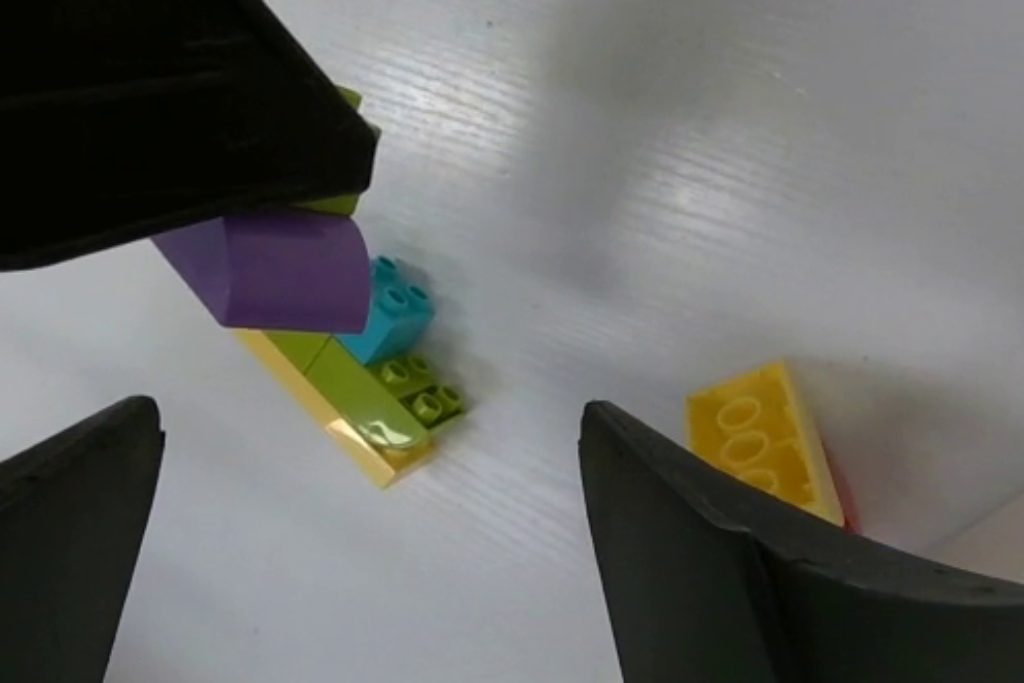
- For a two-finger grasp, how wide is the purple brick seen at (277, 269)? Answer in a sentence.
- Width-wise, the purple brick seen at (277, 269) comes in at 0.021 m.
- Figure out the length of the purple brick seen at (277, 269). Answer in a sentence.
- In the real world, the longest dimension of the purple brick seen at (277, 269) is about 0.037 m.
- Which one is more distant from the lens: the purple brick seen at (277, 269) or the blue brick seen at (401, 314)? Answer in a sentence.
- Comparing how far the purple brick seen at (277, 269) and the blue brick seen at (401, 314) are from the camera, the farther is the blue brick.
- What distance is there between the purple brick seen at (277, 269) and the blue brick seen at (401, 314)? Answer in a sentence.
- The distance separating the purple brick seen at (277, 269) and the blue brick seen at (401, 314) is roughly 0.129 m.
